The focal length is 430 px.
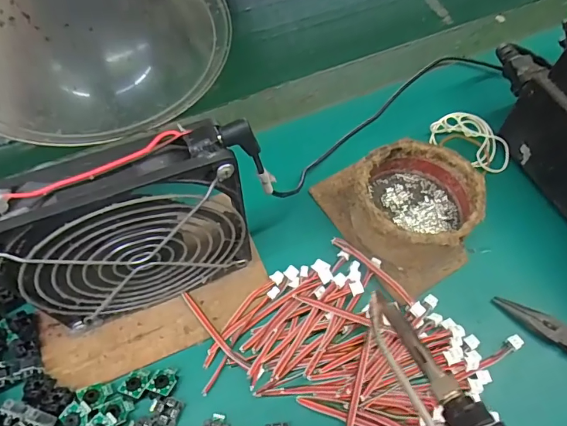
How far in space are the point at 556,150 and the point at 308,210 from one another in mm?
180

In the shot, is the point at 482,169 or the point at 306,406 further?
the point at 482,169

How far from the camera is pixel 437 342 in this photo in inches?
10.31

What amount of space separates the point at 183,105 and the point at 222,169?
0.186m

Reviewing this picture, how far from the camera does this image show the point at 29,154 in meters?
0.379

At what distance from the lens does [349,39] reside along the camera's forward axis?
0.424 meters

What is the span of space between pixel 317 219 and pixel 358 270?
54 millimetres

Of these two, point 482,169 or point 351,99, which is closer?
point 482,169

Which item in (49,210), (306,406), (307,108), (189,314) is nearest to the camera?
(49,210)

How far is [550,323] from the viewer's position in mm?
268

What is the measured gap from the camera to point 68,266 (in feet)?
0.676

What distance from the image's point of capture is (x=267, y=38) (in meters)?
0.432

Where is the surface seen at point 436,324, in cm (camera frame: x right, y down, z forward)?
(9.7, 7.1, 26.9)

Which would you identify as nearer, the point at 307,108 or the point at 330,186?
the point at 330,186

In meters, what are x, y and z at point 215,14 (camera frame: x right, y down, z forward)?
(-0.044, -0.129, 0.280)

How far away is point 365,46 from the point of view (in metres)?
0.418

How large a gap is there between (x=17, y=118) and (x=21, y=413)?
190mm

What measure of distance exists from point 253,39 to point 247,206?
0.200 meters

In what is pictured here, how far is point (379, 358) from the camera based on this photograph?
251mm

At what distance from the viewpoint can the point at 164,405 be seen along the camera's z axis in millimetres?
246

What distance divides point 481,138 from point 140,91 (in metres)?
0.280

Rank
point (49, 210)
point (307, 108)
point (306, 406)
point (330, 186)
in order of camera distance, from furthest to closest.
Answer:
point (307, 108) → point (330, 186) → point (306, 406) → point (49, 210)

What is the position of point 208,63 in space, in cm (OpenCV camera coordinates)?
(-5.6, -11.1, 32.1)
